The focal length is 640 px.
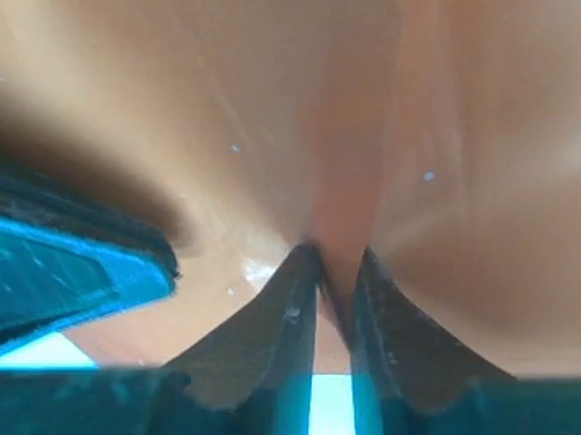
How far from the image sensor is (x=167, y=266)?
0.506ft

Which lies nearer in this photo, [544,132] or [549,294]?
[544,132]

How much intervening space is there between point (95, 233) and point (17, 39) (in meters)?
0.046

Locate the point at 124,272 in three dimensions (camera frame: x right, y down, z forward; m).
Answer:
(-0.038, 0.013, 0.150)

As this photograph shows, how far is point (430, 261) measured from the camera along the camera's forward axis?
14.8cm

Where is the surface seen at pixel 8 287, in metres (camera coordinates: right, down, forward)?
(-0.063, 0.016, 0.148)

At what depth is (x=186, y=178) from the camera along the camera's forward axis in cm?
15.5

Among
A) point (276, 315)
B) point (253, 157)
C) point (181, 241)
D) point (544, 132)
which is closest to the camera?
point (276, 315)

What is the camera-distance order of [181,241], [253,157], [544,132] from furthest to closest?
1. [181,241]
2. [253,157]
3. [544,132]

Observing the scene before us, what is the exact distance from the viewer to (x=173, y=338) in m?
0.200

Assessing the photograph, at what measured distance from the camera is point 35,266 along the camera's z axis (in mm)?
147

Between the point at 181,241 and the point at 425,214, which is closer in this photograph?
the point at 425,214

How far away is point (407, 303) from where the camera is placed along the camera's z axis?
10.4cm

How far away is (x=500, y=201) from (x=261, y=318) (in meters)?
0.062

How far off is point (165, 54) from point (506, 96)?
7.1 cm

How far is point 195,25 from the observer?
12.9 cm

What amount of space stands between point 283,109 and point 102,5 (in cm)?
4.4

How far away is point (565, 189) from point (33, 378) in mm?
117

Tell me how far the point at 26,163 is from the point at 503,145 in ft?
0.354

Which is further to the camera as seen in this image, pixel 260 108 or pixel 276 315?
pixel 260 108

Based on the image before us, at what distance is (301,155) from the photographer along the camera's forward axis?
138 millimetres

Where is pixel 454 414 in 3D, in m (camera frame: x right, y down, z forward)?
(0.010, 0.013, 0.041)

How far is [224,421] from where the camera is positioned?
4.9 cm
